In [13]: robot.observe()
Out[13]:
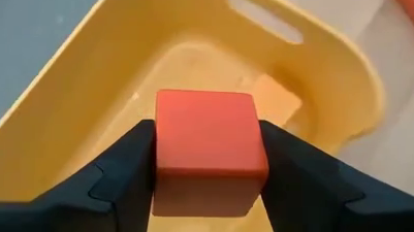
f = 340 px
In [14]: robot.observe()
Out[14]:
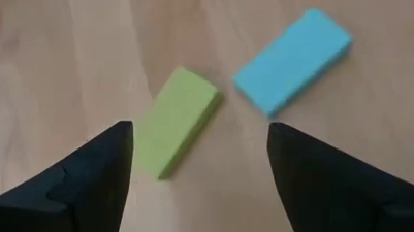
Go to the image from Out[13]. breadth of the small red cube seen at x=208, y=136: 3.1 centimeters
